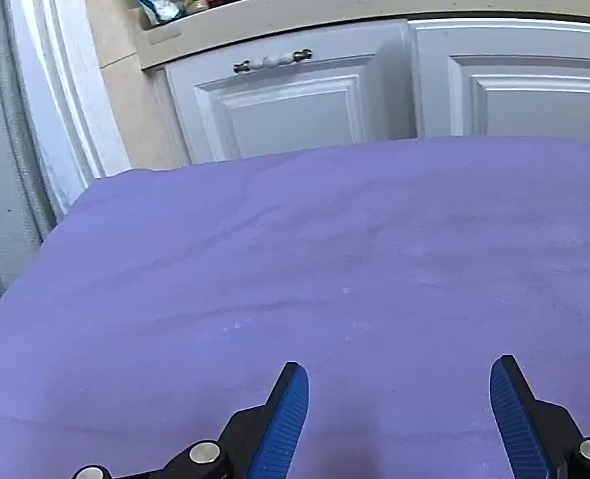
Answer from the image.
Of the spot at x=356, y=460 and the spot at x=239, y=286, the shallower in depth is the spot at x=356, y=460.
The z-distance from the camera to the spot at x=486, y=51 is 18.0 inches.
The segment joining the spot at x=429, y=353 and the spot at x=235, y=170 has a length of 10.8 inches.
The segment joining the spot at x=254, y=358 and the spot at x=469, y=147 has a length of 10.4 inches.
